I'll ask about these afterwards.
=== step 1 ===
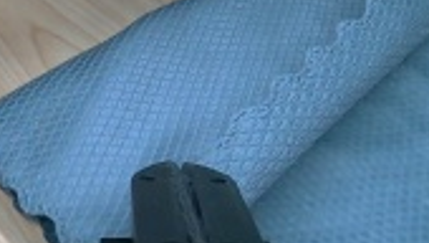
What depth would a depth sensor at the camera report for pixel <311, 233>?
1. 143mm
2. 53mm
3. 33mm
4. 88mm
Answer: 1
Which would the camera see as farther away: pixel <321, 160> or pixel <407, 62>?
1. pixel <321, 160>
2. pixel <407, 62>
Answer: 2
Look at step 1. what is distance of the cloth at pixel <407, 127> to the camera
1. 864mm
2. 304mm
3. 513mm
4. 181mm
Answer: 4
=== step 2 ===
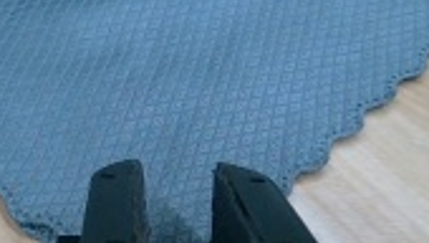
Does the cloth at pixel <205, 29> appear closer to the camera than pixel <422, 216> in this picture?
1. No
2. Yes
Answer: 1
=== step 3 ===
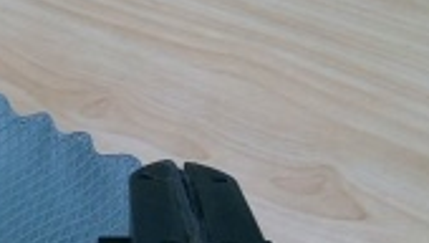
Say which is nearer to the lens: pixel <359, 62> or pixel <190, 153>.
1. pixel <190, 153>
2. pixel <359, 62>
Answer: 1
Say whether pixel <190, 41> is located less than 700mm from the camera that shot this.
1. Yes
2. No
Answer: 1
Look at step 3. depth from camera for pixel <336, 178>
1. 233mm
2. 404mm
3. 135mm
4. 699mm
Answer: 1
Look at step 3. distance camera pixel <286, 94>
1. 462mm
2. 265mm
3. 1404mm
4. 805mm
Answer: 2
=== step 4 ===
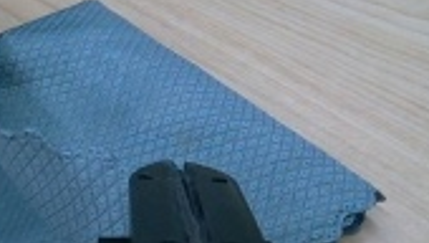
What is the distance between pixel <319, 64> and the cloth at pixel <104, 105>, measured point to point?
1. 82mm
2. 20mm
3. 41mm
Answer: 1
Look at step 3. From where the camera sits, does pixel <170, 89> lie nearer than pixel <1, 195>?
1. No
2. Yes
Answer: 1
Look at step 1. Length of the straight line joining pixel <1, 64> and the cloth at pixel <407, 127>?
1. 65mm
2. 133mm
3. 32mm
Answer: 2
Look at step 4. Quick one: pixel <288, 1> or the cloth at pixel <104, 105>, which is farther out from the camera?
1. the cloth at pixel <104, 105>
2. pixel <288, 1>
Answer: 2
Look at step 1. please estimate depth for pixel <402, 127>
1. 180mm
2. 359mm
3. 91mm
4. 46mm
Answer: 1
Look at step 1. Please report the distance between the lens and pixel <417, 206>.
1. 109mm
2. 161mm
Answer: 2
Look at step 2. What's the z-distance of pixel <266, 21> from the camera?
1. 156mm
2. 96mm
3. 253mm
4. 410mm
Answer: 1
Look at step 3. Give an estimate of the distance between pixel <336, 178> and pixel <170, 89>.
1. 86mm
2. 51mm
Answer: 1
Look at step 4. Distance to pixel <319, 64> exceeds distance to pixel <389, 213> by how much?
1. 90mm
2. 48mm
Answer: 2
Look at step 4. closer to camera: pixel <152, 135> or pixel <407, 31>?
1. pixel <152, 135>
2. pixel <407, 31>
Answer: 1
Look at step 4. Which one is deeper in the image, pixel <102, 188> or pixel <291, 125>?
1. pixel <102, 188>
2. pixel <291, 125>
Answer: 2
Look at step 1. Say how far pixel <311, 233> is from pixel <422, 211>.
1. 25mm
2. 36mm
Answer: 2
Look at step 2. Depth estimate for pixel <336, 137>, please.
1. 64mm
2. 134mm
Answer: 2
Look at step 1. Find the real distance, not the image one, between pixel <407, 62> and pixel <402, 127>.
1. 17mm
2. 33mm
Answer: 2
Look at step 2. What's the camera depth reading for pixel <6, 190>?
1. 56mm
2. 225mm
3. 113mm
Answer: 3
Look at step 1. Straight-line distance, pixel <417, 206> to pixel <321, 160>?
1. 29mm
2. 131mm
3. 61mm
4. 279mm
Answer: 1
